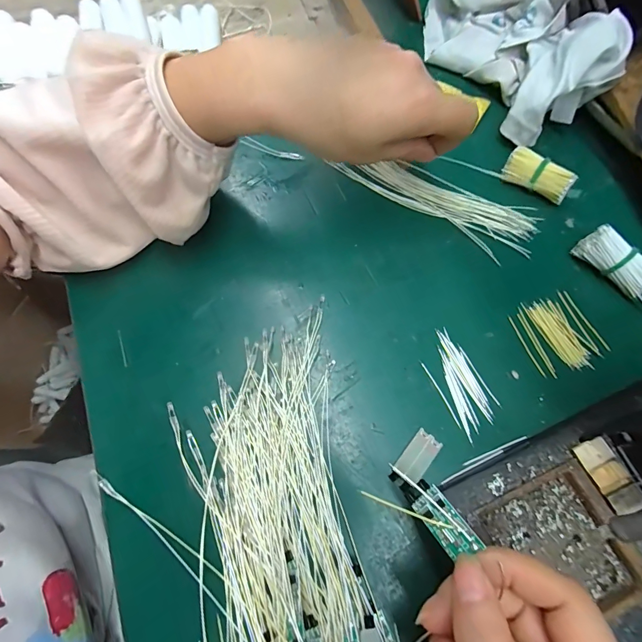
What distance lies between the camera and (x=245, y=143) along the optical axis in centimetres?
31.6

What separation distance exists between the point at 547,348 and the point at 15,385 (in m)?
1.127

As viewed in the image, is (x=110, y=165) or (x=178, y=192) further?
(x=178, y=192)

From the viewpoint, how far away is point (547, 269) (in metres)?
0.271

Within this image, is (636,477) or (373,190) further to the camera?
(373,190)

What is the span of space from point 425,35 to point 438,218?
0.721 feet

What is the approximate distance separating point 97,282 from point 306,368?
0.172m

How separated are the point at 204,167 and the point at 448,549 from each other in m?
0.248

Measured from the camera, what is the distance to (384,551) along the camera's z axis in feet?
0.678

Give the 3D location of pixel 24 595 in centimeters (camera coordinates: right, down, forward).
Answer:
(-16.2, 15.0, 19.9)

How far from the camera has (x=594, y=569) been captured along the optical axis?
0.199 metres

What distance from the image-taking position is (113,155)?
203 millimetres

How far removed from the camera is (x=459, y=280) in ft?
0.890

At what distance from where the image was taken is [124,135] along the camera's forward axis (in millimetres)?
200

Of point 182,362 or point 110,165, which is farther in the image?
point 182,362

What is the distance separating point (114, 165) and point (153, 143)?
0.025 meters

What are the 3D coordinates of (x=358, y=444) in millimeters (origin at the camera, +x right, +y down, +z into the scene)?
(23, 77, 229)

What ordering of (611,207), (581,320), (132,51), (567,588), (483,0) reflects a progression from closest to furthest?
(567,588)
(132,51)
(581,320)
(611,207)
(483,0)

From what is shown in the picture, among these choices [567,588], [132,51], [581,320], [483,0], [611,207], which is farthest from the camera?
[483,0]

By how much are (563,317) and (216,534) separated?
0.266 meters

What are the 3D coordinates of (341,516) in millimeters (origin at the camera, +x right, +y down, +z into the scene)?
(12, 113, 212)

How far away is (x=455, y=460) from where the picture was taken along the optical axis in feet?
0.735

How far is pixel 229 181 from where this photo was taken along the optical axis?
0.309 m
